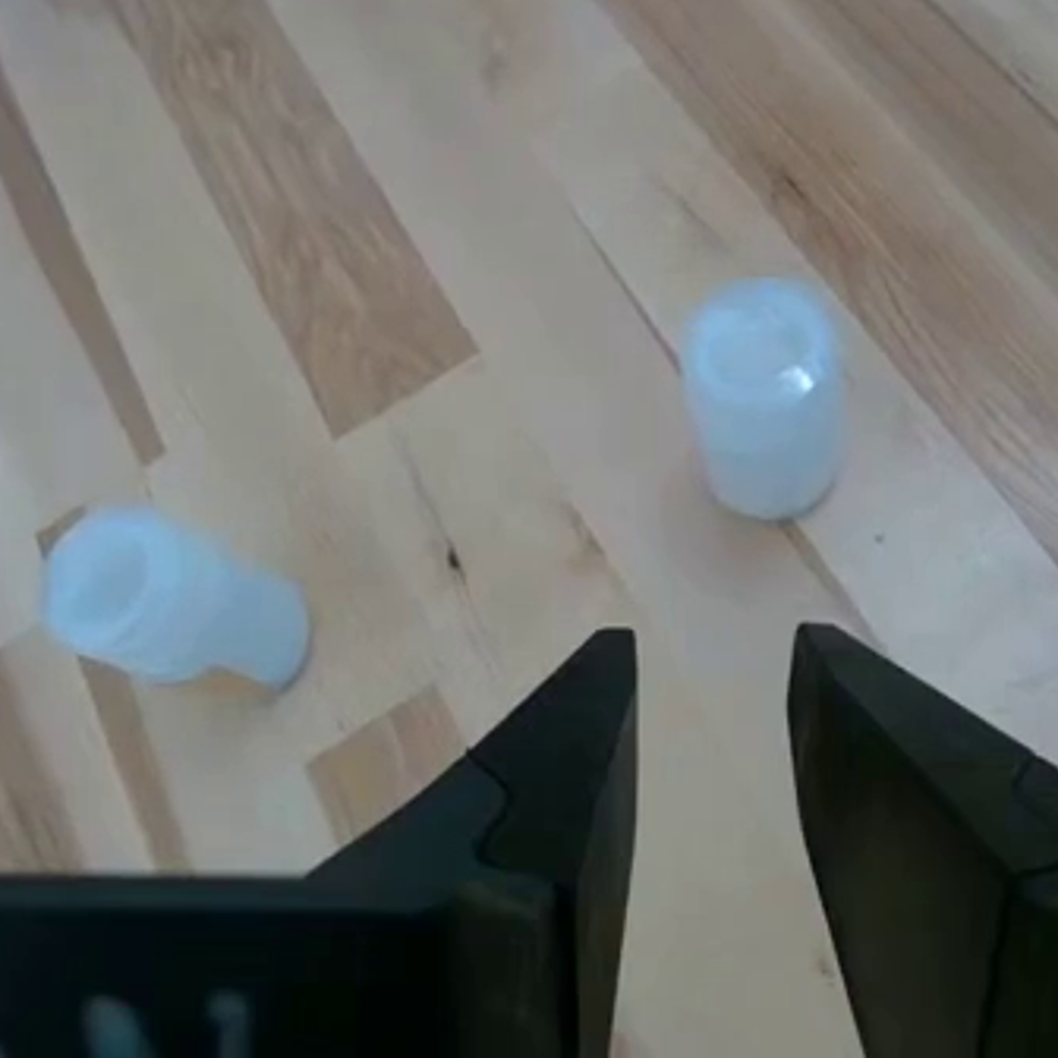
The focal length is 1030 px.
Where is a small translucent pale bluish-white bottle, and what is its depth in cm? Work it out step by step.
Position in the image: (766, 382)
Endpoints: (684, 399), (842, 399)
Apparent size = 842 - 684 = 158 px
Physical size ≈ 3.2 cm
Depth = focal length * physical size / apparent size = 1030 * 3.2 / 158 = 20.9 cm
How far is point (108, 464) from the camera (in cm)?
29.5
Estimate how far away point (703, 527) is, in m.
0.257
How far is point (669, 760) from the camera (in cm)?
23.9
